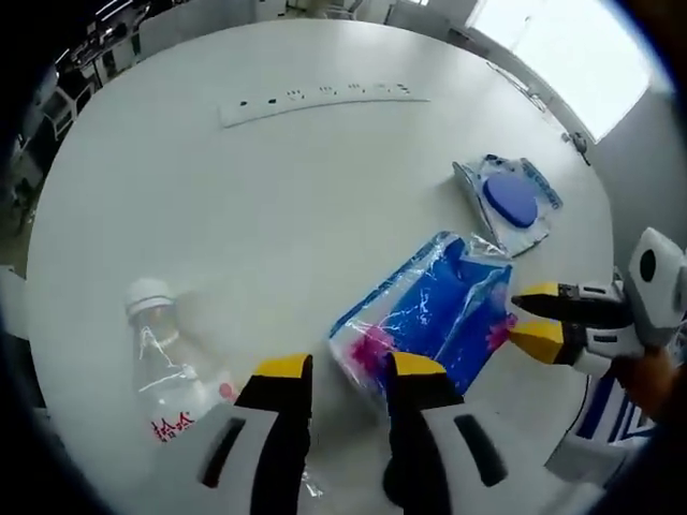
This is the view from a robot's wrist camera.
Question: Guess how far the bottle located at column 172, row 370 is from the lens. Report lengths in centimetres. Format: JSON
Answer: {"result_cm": 6.8}

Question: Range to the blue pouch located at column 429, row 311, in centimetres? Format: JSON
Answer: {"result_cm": 13.5}

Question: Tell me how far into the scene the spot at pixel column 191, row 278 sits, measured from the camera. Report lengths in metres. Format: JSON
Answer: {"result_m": 0.128}

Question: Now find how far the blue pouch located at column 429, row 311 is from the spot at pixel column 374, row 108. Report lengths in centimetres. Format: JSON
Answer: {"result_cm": 23.3}

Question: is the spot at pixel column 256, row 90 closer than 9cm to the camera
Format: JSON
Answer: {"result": false}

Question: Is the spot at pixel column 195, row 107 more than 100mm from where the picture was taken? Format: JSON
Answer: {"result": true}

